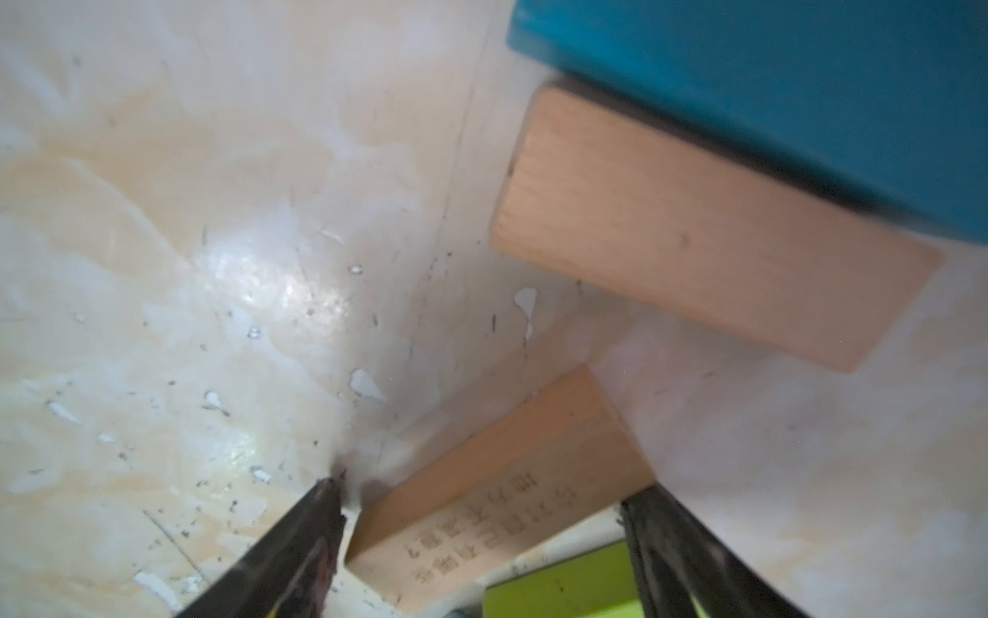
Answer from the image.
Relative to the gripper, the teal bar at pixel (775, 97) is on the right.
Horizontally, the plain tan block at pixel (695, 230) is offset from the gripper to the right.
